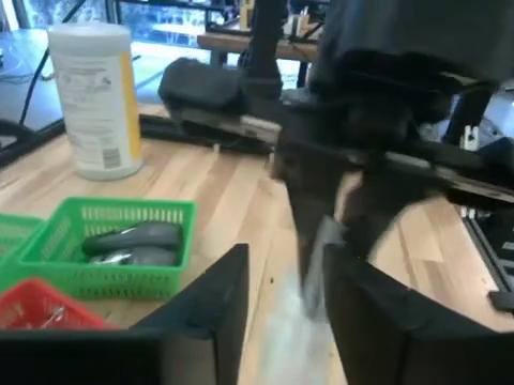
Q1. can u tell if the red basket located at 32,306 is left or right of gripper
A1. left

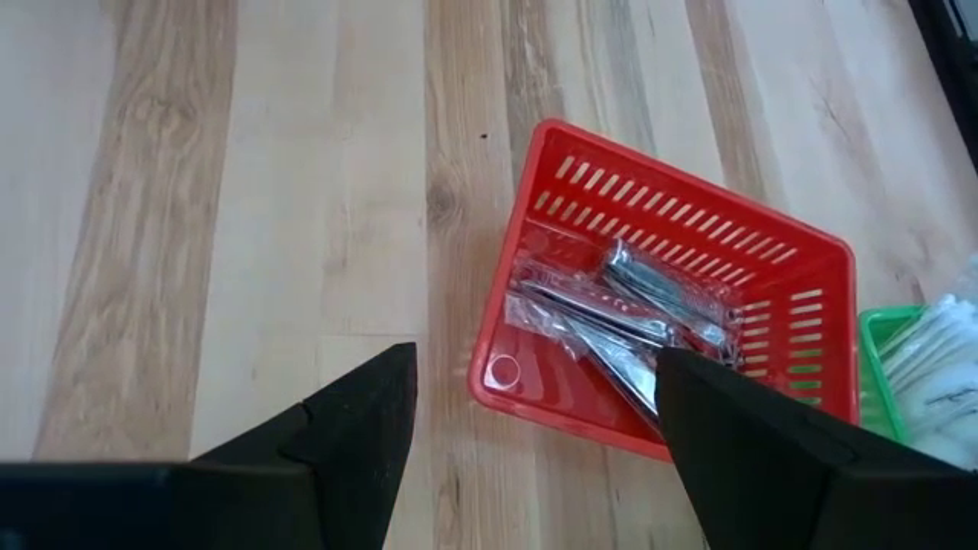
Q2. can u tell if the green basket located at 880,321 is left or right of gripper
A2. right

